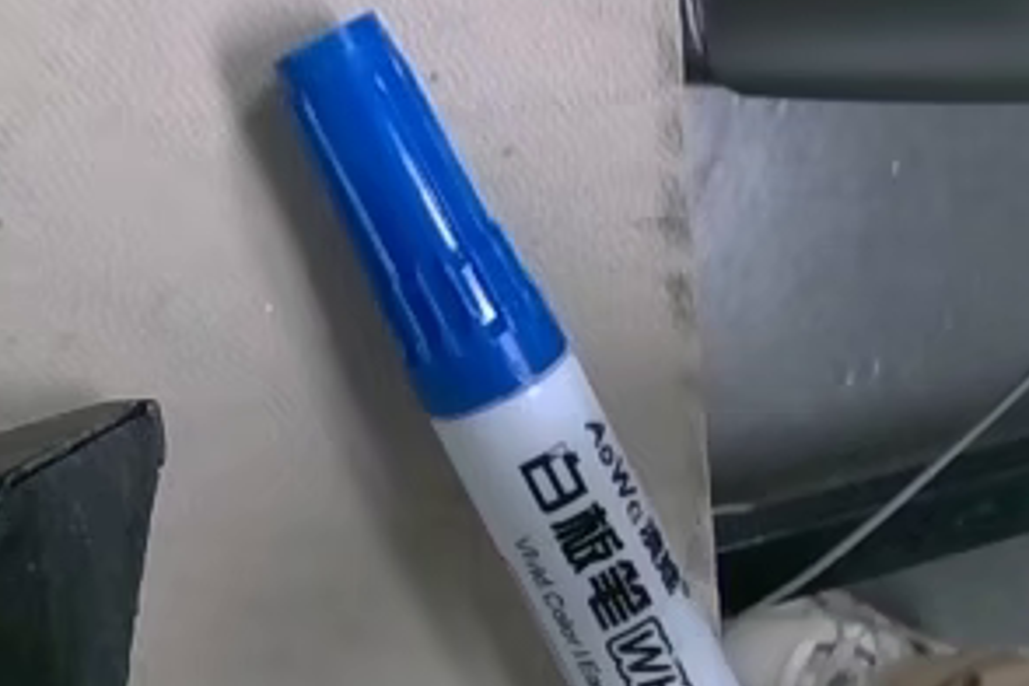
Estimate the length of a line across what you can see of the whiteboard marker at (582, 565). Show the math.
Physical size ~ 1.3 cm
Endpoints: (527, 594), (657, 526)
Apparent size = sqrt((657 - 527)**2 + (594 - 526)**2) = 147 px
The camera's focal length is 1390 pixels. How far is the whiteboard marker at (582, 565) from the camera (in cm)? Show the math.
Depth = focal length * physical size / apparent size = 1390 * 1.3 / 147 = 12.3 cm
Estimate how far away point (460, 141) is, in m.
0.119
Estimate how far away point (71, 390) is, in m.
0.113
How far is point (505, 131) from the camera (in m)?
0.120
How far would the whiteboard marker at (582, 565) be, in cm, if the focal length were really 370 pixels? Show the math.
Depth = focal length * physical size / apparent size = 370 * 1.3 / 147 = 3.3 cm
